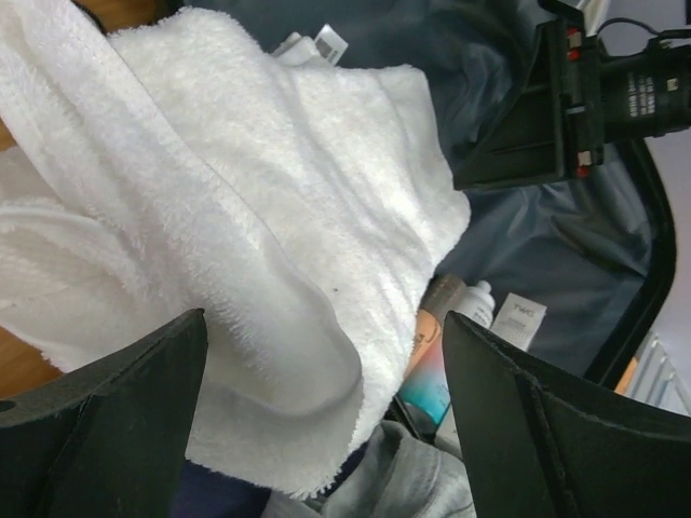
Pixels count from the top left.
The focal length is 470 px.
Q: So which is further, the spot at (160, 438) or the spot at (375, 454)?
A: the spot at (375, 454)
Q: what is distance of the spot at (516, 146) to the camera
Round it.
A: about 34 centimeters
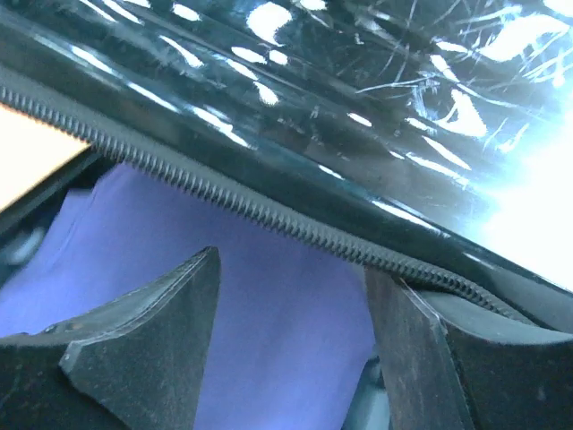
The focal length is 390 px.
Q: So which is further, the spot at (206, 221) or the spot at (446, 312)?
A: the spot at (206, 221)
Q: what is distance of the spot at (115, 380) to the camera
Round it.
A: about 6 centimeters
